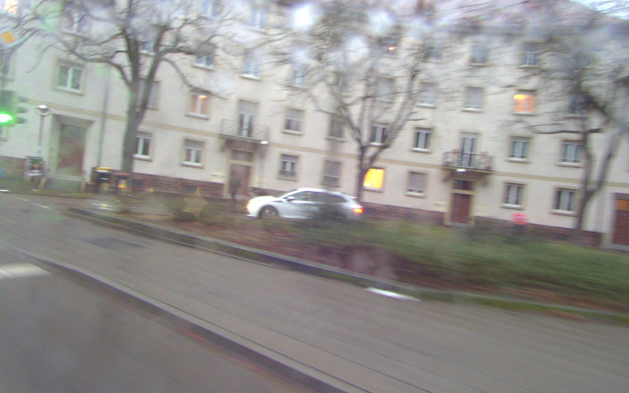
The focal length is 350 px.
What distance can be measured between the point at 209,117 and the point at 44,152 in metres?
8.93

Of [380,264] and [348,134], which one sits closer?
[380,264]

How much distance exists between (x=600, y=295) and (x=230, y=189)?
69.1 ft

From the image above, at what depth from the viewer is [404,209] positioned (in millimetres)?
24456

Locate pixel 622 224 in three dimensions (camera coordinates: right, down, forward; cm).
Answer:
(1923, 171, 2146)

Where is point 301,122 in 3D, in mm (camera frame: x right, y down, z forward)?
(-845, -4909, 24373)

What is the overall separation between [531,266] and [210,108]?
21.1 metres

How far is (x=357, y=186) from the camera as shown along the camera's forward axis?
2131 cm

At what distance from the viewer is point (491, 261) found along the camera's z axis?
5348 mm

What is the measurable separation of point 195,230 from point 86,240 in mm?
2317

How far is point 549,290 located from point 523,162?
20540mm

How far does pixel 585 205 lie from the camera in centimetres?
1870

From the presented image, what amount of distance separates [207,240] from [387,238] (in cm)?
368

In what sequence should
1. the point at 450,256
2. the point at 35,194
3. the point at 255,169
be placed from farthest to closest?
the point at 255,169
the point at 35,194
the point at 450,256

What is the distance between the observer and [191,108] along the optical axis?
2298 centimetres

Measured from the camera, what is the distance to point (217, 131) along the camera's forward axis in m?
23.1

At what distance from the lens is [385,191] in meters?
24.6

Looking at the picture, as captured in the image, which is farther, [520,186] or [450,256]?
[520,186]

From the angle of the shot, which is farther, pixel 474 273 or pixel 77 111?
pixel 77 111

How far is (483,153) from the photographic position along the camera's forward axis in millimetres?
22882

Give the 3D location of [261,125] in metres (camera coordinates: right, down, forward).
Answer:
(-3.55, -4.53, 23.80)

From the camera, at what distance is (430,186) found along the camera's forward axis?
955 inches

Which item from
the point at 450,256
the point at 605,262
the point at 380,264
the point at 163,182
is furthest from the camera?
the point at 163,182
